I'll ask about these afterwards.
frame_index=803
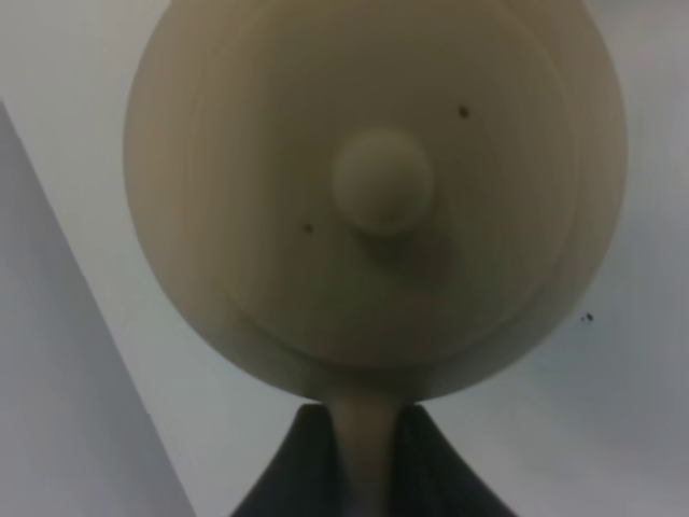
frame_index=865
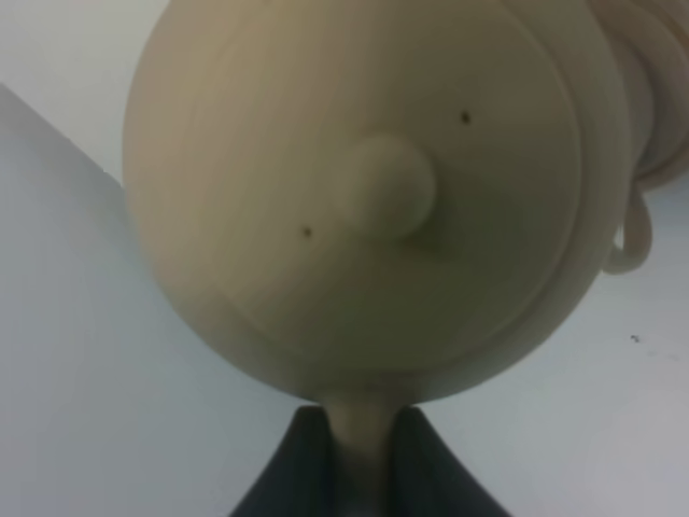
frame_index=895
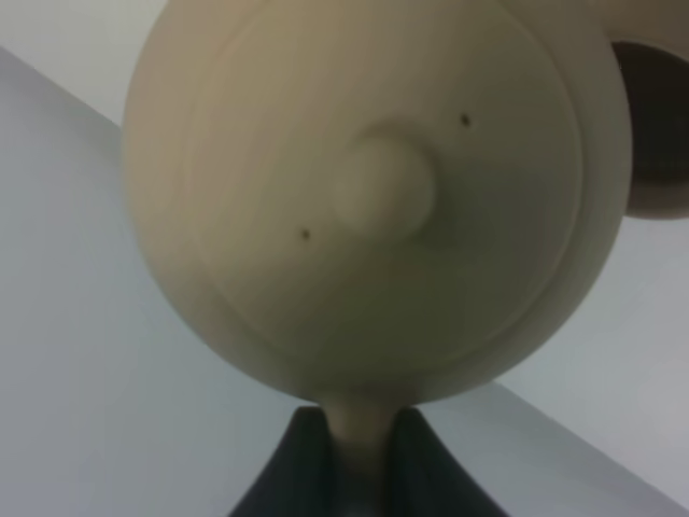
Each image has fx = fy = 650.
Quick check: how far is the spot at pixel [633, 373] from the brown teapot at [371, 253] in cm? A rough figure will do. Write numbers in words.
Twenty-five centimetres

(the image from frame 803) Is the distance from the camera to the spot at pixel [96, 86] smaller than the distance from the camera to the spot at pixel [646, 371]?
No

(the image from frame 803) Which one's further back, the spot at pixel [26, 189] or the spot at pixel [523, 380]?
The spot at pixel [26, 189]

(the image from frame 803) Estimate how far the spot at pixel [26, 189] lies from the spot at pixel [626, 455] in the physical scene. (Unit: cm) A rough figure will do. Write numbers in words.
Twenty-nine centimetres

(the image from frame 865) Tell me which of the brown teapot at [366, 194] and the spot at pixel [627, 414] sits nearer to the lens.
The brown teapot at [366, 194]

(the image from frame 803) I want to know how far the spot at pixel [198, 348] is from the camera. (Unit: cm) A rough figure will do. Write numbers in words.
Thirty-two centimetres

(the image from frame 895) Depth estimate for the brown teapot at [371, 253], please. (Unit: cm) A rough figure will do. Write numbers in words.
Nine centimetres

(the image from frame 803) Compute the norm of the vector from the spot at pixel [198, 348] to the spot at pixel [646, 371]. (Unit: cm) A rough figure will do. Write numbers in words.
Twenty centimetres

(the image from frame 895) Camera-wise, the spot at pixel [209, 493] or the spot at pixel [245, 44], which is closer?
The spot at pixel [245, 44]

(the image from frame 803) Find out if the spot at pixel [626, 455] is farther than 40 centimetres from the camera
No

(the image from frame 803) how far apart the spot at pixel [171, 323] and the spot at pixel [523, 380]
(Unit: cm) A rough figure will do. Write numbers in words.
Seventeen centimetres

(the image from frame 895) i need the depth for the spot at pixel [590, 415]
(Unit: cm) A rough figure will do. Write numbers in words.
Thirty-four centimetres

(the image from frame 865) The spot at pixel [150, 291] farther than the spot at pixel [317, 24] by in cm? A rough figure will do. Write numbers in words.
Twenty-seven centimetres

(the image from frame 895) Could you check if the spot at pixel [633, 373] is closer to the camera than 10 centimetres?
No

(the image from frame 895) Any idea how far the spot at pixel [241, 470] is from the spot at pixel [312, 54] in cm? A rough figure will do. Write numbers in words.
Twenty-nine centimetres

